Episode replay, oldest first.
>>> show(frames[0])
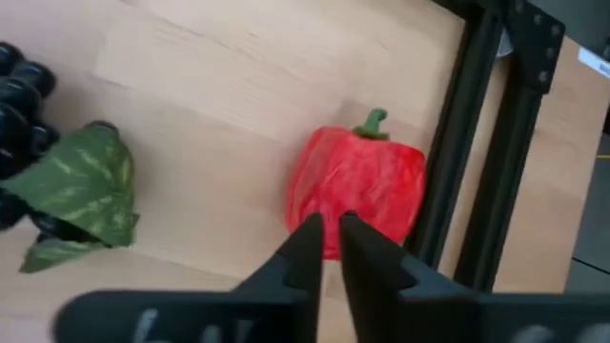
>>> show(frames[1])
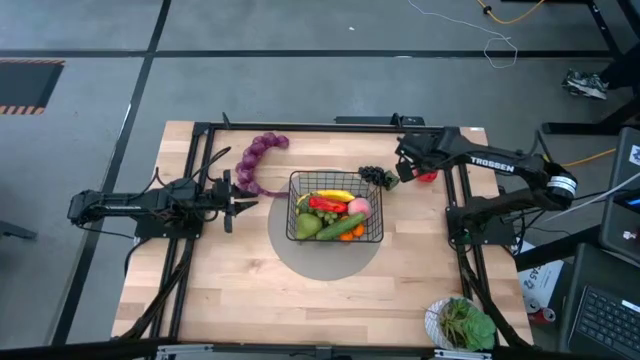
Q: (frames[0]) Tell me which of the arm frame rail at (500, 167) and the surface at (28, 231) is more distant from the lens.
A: the arm frame rail at (500, 167)
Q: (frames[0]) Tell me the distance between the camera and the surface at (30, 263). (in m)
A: 0.135 meters
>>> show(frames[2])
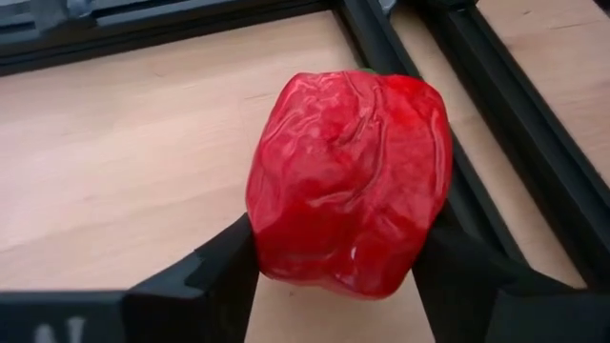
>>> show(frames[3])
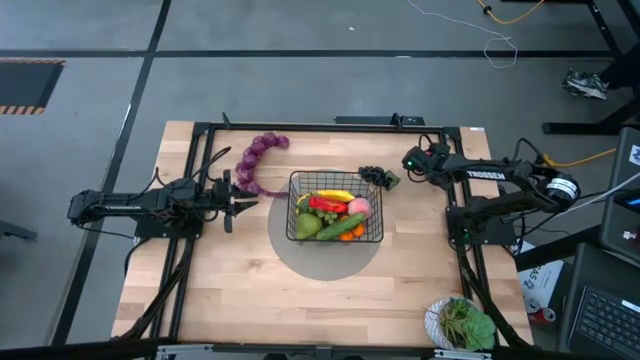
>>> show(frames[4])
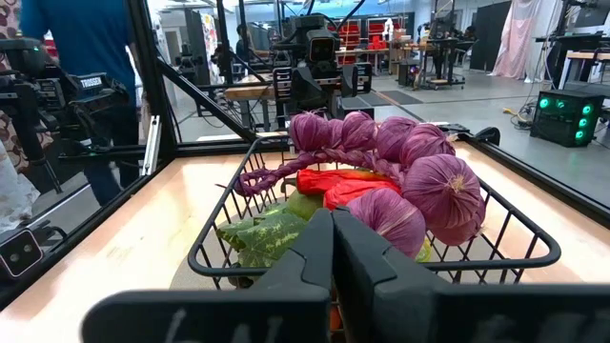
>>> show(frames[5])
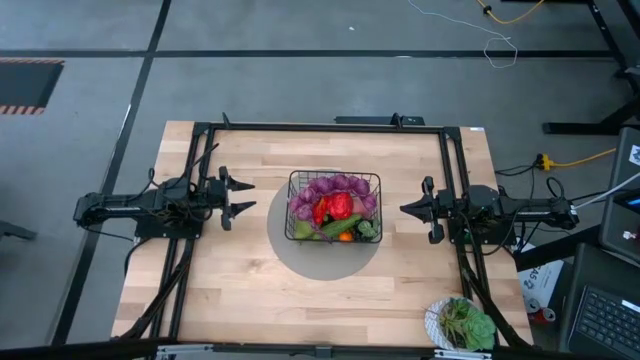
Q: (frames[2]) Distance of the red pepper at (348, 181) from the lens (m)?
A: 0.077 meters
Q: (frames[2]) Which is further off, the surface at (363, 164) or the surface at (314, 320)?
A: the surface at (314, 320)
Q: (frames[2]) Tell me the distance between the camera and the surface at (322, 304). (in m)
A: 0.136 meters
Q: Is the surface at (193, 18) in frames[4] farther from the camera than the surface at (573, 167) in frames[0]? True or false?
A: true
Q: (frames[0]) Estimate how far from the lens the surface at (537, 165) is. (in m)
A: 0.275 meters
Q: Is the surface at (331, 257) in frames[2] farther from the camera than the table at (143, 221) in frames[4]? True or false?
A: false
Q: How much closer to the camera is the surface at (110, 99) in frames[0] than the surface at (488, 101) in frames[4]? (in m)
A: 4.404 meters
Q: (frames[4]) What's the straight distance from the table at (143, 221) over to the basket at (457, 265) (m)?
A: 0.465 meters
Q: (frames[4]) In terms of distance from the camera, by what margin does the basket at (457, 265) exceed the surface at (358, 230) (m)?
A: 0.090 meters
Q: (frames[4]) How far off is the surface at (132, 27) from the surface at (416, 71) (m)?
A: 5.378 meters
